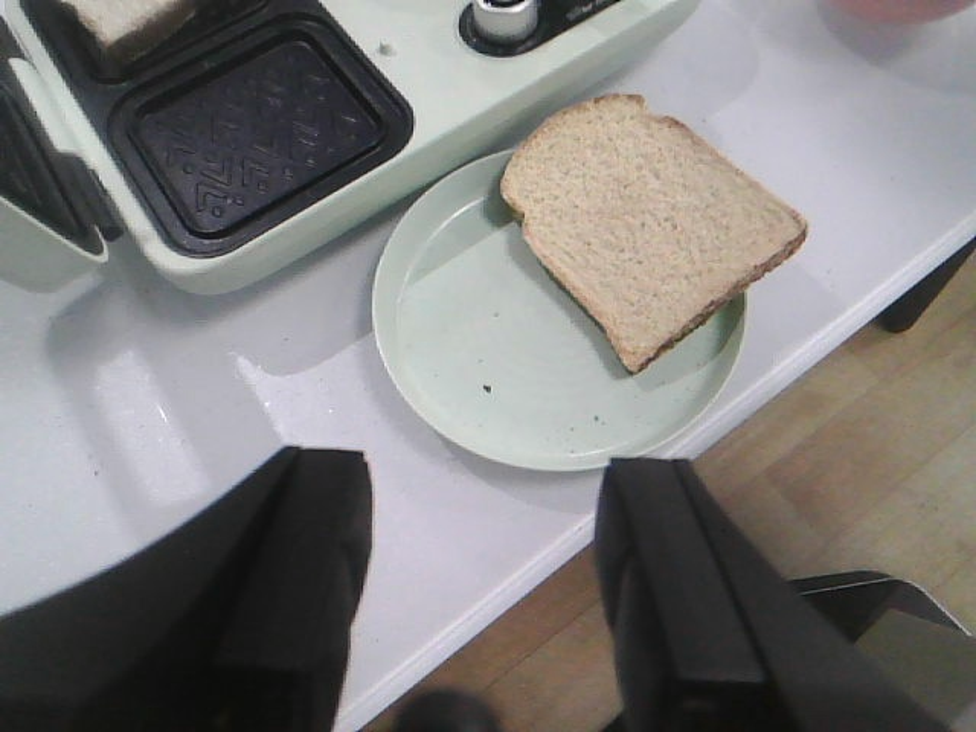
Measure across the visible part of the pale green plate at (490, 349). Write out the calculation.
Physical size ~ 17.6 cm
Opposite edges: (390, 241), (686, 423)
Size in pixels = sqrt((686 - 390)**2 + (423 - 241)**2) = 347 px
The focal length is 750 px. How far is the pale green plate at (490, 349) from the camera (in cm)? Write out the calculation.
Distance from the camera = focal length * physical size / size in pixels = 750 * 17.6 / 347 = 38.0 cm
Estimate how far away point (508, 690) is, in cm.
103.3
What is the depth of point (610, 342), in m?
0.378
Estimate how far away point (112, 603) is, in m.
0.073
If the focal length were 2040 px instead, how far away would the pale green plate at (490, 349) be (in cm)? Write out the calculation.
Distance from the camera = focal length * physical size / size in pixels = 2040 * 17.6 / 347 = 103.5 cm
